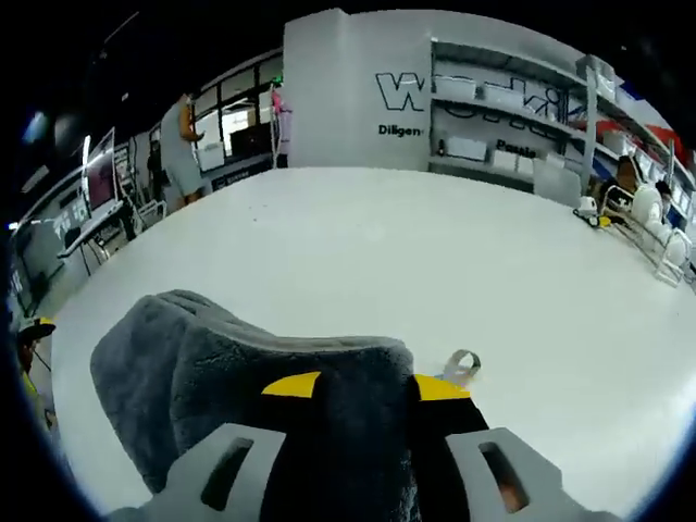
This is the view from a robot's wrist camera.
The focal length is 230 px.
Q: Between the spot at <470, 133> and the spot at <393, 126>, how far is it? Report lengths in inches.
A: ~32.6 inches
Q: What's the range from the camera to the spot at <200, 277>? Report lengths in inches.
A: ~10.8 inches
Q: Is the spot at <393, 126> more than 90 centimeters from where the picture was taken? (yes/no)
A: yes
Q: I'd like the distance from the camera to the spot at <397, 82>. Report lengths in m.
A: ~1.794 meters
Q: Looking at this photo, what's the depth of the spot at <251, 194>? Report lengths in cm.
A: ~63.8 centimeters
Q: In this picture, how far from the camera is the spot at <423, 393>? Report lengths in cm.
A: ~8.6 centimeters
